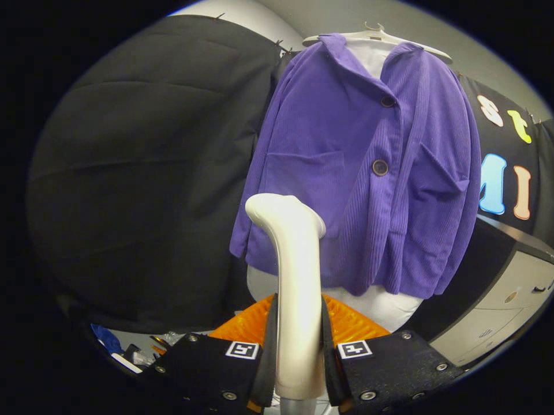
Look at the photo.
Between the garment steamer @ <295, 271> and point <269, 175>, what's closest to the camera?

I'd say the garment steamer @ <295, 271>.

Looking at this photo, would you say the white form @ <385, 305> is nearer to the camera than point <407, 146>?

No

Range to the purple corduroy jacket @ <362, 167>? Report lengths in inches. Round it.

The camera is 9 inches from the purple corduroy jacket @ <362, 167>.

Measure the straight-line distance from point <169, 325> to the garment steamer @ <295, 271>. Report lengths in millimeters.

I get 1072 millimeters.

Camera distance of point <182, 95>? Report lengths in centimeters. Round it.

About 55 centimeters from the camera.

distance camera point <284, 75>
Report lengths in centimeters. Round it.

I'd estimate 30 centimeters.

